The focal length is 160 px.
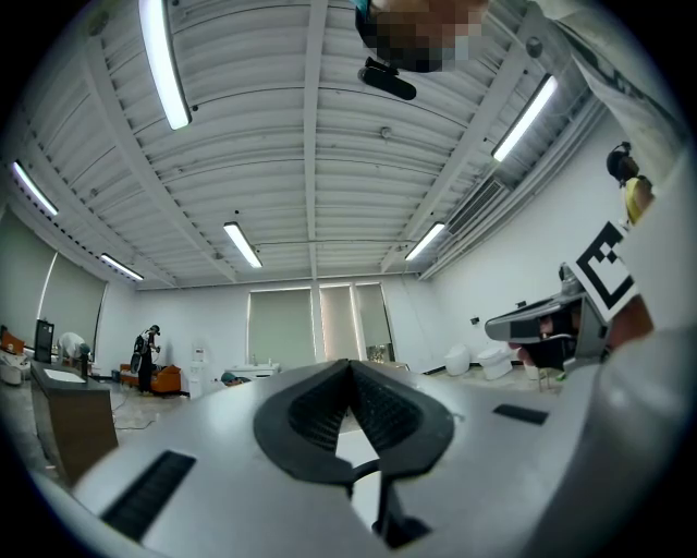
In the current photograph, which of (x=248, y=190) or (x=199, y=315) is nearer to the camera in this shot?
(x=248, y=190)

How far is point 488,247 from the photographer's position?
8.930 ft

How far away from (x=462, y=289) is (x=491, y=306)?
875mm

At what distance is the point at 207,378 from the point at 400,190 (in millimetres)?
5425

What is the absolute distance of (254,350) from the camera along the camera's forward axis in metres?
3.382

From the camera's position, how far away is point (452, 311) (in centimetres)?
385.5

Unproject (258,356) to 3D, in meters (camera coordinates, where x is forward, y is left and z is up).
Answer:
(3.343, 2.060, -1.794)

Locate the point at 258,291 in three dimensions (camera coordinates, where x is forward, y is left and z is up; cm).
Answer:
(394.0, 229.3, -31.0)

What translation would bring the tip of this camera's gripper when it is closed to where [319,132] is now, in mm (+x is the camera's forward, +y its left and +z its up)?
(1193, 286, 1515)

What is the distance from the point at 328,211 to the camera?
7.799ft

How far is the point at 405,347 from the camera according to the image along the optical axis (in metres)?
3.883

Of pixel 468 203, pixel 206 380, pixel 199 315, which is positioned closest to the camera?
pixel 468 203

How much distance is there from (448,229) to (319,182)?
8.221 ft

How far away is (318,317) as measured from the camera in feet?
12.707

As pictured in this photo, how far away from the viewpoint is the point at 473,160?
161.6 centimetres

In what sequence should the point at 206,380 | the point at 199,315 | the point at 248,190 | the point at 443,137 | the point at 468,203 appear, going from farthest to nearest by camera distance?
the point at 199,315 > the point at 206,380 > the point at 468,203 > the point at 248,190 > the point at 443,137

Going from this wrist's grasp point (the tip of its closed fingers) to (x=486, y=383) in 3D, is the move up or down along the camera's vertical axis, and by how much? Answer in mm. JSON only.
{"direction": "down", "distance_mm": 1653}

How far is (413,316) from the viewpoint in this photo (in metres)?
4.200

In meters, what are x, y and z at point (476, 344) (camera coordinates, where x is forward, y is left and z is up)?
(3.067, -2.944, -1.500)

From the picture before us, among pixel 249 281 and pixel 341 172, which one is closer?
pixel 341 172

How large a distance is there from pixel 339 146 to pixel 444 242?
307.7 centimetres

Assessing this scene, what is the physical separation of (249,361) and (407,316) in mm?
4067

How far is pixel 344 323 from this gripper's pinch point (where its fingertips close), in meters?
4.018

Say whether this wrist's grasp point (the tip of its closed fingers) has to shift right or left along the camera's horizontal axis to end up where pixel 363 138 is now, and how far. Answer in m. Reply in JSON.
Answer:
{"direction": "right", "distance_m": 0.153}

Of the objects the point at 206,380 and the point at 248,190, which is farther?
the point at 206,380

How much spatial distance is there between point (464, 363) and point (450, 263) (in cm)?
239.3

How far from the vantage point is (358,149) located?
153.6 centimetres
